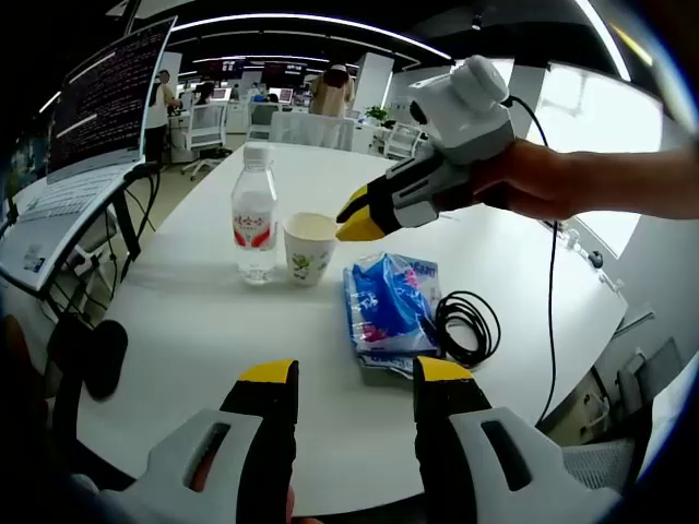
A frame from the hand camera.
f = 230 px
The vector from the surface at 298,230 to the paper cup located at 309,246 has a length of 48 millimeters.
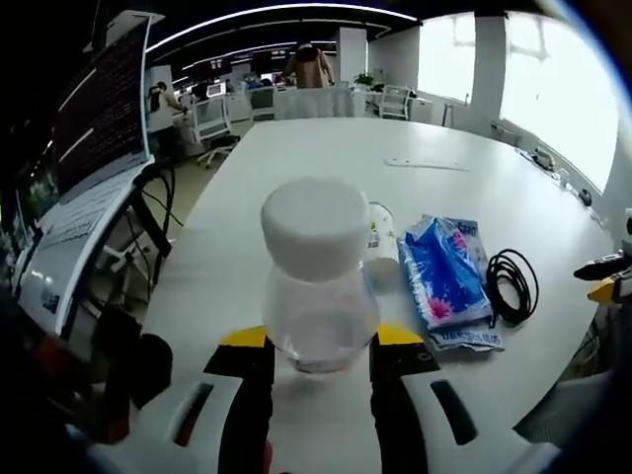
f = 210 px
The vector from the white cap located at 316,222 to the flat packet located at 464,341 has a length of 202 millimeters.
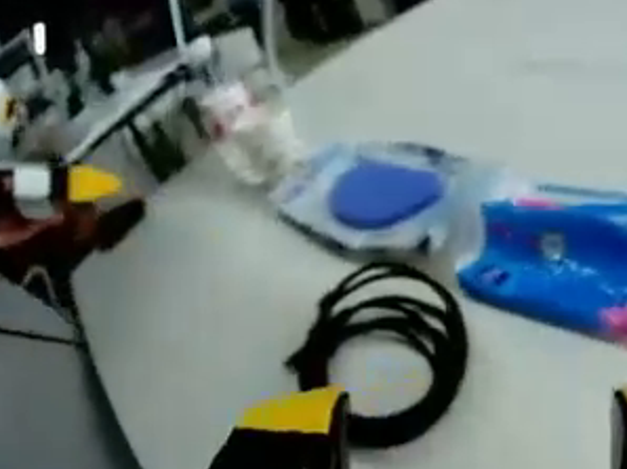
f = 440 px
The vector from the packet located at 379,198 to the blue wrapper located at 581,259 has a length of 178 millimeters.
